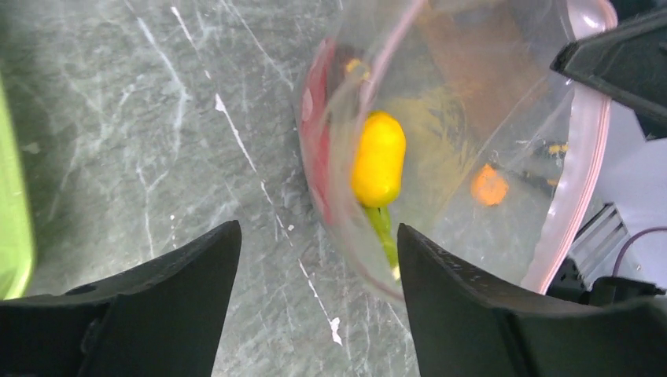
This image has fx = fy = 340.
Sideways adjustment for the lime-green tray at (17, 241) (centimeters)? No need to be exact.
22 centimeters to the left
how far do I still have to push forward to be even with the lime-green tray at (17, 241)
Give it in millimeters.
around 40 millimeters
